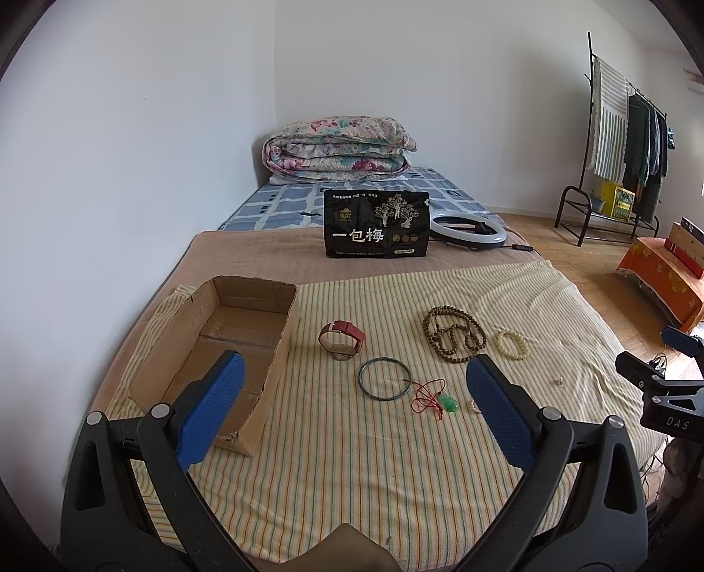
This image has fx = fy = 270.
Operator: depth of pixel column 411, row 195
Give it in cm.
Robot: 57 cm
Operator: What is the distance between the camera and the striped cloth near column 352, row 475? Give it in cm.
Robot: 23 cm
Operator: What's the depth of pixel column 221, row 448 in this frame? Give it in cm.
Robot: 25 cm
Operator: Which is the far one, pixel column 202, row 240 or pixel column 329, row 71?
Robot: pixel column 329, row 71
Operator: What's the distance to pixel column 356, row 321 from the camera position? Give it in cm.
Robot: 44 cm
